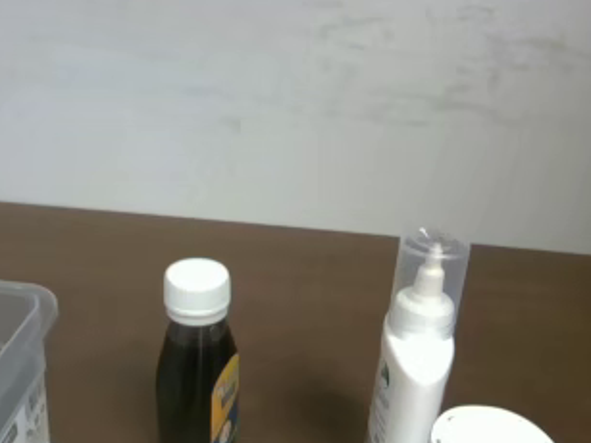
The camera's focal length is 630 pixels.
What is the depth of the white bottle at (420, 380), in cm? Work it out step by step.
True span: about 3.0 cm
Edge pixels: (378, 373), (446, 385)
Apparent span = sqrt((446 - 378)^2 + (385 - 373)^2) = 69 px
Depth = focal length * true span / apparent span = 630 * 3.0 / 69 = 27.4 cm
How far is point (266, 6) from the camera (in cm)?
53.7
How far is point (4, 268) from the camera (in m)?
0.509
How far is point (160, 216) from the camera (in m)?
0.626
